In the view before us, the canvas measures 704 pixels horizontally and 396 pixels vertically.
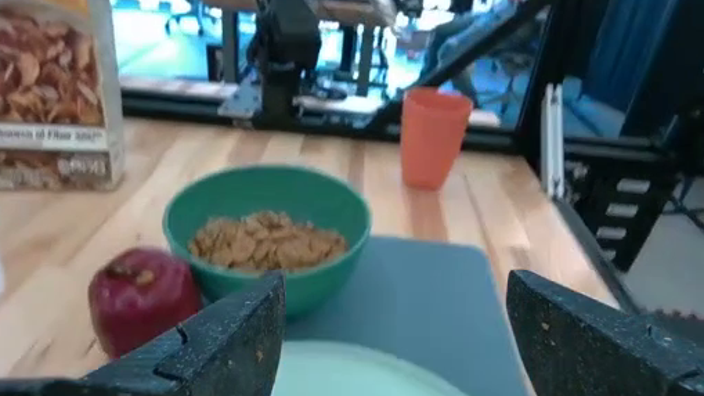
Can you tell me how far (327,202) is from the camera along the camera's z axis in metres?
0.390

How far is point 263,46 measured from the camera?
0.587 m

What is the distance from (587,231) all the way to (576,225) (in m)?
0.014

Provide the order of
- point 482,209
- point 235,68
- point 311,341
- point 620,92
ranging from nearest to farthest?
point 311,341 < point 482,209 < point 235,68 < point 620,92

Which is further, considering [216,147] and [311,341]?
[216,147]

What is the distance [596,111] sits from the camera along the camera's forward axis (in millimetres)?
3622

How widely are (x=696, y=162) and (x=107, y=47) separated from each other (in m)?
0.770

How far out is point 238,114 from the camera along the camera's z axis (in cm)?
63.6

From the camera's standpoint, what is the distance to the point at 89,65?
1.388 ft

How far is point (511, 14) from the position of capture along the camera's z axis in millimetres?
561

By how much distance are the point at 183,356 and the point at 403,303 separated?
311 mm

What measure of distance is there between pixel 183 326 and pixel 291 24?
553mm

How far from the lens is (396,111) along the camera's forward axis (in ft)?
2.076

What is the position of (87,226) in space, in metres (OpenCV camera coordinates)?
(-0.246, 0.027, 0.417)

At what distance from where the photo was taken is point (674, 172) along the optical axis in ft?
2.144

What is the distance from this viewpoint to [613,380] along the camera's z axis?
0.068 meters

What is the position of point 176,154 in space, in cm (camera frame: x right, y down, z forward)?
(-21.8, -5.4, 55.8)

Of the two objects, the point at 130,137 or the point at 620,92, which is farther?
the point at 620,92

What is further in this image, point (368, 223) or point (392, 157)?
point (392, 157)

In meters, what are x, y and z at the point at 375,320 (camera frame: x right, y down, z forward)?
(0.018, 0.095, 0.342)

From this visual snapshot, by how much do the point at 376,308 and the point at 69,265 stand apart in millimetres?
256

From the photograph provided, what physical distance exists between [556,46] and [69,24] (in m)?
0.545

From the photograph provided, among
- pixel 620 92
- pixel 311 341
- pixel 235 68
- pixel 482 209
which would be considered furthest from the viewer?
pixel 620 92
